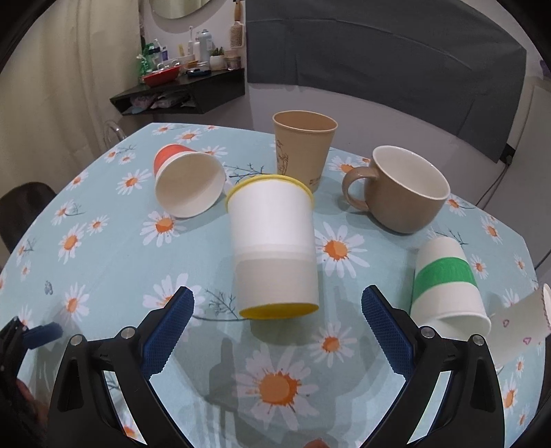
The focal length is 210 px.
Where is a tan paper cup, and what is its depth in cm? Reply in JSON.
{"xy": [305, 134], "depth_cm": 18.2}
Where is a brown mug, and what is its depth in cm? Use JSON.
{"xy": [406, 192], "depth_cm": 16.3}
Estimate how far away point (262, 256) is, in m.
0.12
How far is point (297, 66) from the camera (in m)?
0.64
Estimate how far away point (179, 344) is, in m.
0.13
